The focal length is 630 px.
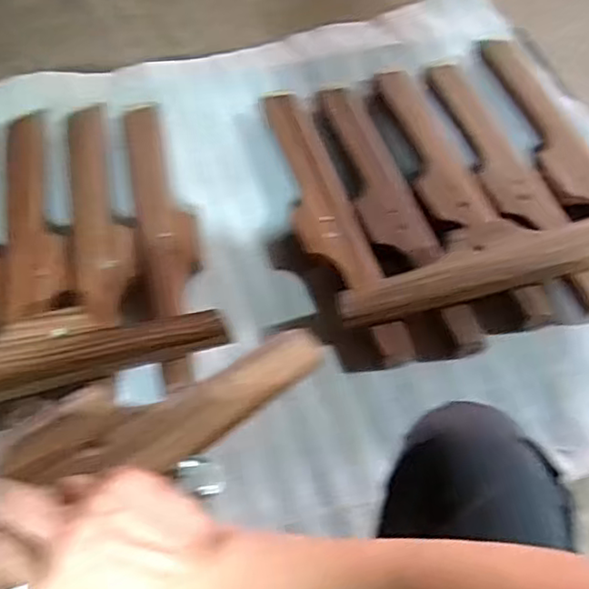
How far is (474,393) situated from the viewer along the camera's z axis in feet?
2.63

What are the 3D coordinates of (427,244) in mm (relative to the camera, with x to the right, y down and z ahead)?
(189, -70, 897)

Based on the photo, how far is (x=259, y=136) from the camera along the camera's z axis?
1.09 metres

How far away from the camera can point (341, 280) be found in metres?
0.90

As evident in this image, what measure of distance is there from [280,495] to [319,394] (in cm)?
14.1

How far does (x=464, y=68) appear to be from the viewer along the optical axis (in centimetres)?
117.3

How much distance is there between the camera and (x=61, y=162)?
104.8 cm

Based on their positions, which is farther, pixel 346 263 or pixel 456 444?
pixel 346 263

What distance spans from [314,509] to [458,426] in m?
0.32

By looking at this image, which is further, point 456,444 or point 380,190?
point 380,190

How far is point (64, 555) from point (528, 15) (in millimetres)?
1827

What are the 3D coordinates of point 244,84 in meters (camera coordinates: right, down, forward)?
(-0.095, -0.393, 1.184)

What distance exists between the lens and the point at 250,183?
1.02 metres

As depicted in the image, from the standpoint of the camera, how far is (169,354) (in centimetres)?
78.6

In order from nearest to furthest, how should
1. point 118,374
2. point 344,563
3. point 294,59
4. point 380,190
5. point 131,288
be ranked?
1. point 344,563
2. point 118,374
3. point 131,288
4. point 380,190
5. point 294,59

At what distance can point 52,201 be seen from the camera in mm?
997

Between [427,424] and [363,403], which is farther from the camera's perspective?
[363,403]

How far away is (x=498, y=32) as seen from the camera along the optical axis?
1.26 meters

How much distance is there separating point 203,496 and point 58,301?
0.54 metres

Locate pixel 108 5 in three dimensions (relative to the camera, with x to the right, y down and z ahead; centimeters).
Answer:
(-50.0, -77.7, 169.8)

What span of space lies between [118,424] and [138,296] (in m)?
0.42

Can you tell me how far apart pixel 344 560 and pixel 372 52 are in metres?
1.09

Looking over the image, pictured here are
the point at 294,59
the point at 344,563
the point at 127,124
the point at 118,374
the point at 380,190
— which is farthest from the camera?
the point at 294,59
